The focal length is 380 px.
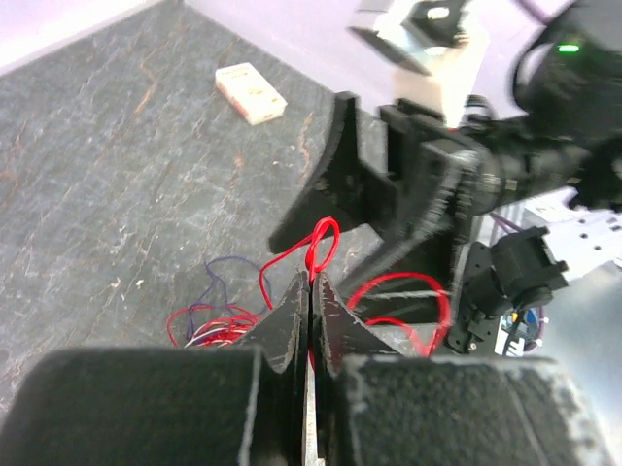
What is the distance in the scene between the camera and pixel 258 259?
19.45 inches

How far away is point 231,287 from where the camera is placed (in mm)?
464

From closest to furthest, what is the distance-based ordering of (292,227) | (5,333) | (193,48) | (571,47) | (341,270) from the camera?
(571,47), (292,227), (5,333), (341,270), (193,48)

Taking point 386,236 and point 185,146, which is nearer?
point 386,236

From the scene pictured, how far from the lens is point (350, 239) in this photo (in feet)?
1.823

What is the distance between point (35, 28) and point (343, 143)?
0.591m

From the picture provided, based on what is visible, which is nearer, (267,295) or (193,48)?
(267,295)

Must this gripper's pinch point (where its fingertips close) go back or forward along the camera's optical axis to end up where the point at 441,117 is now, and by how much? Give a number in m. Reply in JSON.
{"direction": "forward", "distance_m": 0.049}

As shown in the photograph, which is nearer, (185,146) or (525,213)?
(185,146)

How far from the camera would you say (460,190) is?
0.171 meters

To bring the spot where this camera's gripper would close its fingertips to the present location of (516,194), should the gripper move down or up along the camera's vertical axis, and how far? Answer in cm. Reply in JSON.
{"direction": "up", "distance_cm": 4.3}

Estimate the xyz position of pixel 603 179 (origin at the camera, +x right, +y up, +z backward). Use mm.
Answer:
(185, 36, -244)

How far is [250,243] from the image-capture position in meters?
0.503

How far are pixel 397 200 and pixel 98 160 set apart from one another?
0.434m

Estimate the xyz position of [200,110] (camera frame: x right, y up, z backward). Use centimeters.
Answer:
(-18.4, 19.6, -60.0)

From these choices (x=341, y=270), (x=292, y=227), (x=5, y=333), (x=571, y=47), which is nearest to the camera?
(x=571, y=47)

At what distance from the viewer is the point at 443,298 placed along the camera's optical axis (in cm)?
20.8

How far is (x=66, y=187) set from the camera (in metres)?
0.467

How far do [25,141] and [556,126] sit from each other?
1.901ft

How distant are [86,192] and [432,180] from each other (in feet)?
1.490

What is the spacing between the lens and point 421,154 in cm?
17.7

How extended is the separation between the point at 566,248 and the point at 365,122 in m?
0.404

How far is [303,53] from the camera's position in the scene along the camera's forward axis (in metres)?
0.735

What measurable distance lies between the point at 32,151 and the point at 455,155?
0.531m

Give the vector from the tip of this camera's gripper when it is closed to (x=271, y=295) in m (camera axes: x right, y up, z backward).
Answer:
(-0.054, -0.057, -0.324)

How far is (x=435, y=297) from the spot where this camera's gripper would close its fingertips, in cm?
9.2

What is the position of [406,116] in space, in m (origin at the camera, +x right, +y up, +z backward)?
(0.048, 0.063, -0.203)
